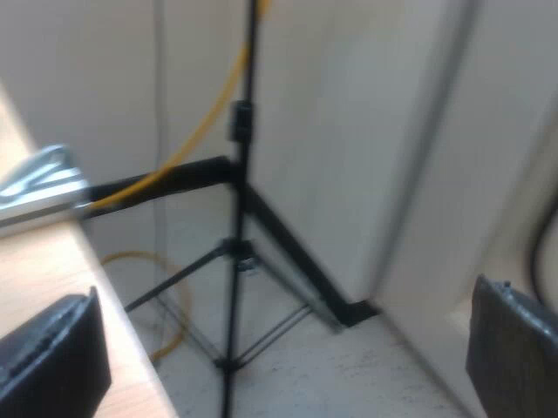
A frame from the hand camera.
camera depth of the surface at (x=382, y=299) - 116.8cm
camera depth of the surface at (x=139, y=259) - 137.3cm
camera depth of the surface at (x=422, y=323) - 108.4cm
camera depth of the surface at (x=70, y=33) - 112.5cm
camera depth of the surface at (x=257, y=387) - 108.5cm
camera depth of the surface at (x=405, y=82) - 86.7cm
